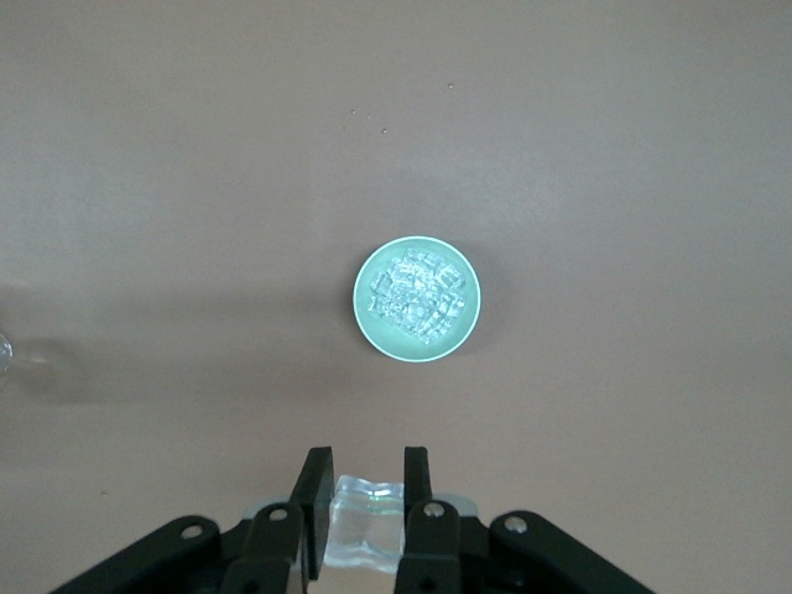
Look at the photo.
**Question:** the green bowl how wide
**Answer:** 138 mm

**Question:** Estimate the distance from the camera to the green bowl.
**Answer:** 535 mm

